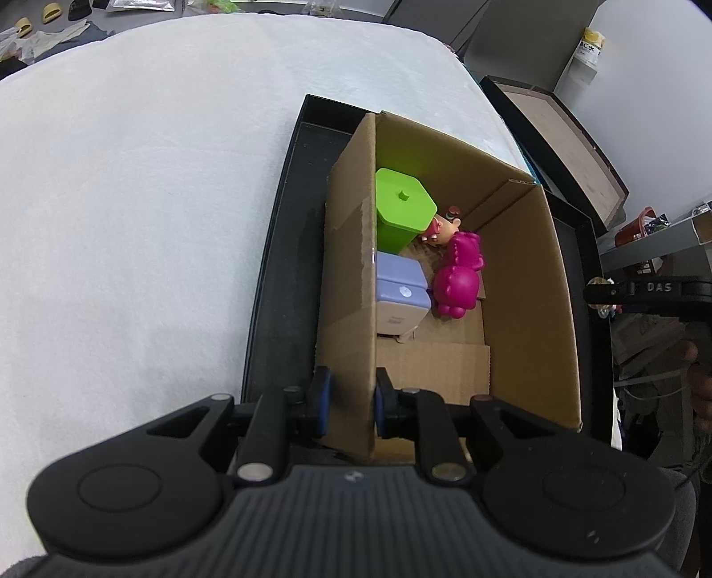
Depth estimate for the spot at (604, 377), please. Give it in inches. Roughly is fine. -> 13 in
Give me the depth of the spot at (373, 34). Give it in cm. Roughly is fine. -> 39 cm
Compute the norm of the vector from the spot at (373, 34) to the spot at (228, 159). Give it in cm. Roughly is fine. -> 35 cm
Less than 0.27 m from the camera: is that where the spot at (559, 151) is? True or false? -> False
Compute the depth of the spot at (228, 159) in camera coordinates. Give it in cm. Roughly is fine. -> 25 cm
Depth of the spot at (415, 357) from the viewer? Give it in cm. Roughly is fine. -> 24 cm
